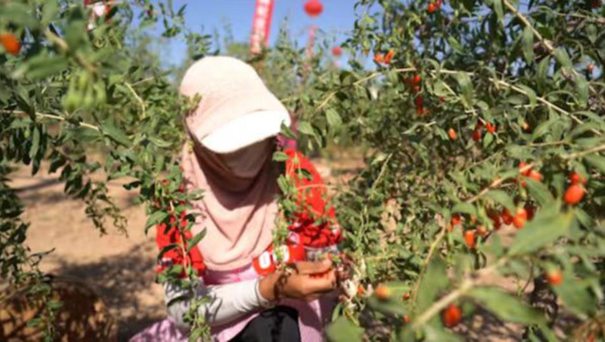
Need depth of the hat brim from the camera.
4.7 ft
What is the length of the hat brim at its widest or tallest, whichever is longer?
0.6 ft
Could you tell me whether the white sun hat at [230, 105] would fit into a gap 1 ft wide? (yes/no)
Yes
Before the grasp: does the face covering at [231, 172] fit within a 0.5 ft grip aperture? (yes/no)
No
